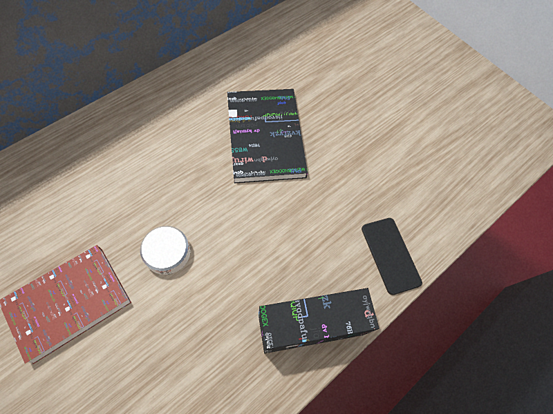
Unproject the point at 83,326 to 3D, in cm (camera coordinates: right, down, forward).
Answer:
(-31.8, 19.7, 63.2)

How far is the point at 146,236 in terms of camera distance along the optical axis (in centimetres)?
69.3

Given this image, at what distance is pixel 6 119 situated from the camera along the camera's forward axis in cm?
74.3

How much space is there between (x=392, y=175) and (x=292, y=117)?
248 mm

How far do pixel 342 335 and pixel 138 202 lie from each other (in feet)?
1.502

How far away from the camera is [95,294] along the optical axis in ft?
2.147

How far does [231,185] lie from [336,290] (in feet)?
0.964

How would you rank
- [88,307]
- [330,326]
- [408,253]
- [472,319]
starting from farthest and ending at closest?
[472,319], [408,253], [88,307], [330,326]

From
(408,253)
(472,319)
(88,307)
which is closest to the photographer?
(88,307)

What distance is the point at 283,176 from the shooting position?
78.9 cm

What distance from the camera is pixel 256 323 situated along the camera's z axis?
0.675m

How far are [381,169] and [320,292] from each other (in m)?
0.300

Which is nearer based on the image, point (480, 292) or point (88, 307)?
point (88, 307)

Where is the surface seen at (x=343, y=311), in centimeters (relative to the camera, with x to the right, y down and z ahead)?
(10.3, 16.2, 59.7)

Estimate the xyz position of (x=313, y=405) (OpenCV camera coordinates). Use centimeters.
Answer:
(12.1, 65.1, 126.0)

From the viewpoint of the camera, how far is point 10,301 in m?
0.642

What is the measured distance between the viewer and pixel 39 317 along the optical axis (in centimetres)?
63.5

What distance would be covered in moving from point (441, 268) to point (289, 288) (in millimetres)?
295

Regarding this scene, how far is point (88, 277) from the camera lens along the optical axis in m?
0.666

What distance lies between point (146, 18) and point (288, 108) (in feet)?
1.121

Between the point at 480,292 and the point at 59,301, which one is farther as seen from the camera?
the point at 480,292

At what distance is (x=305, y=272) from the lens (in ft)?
2.357
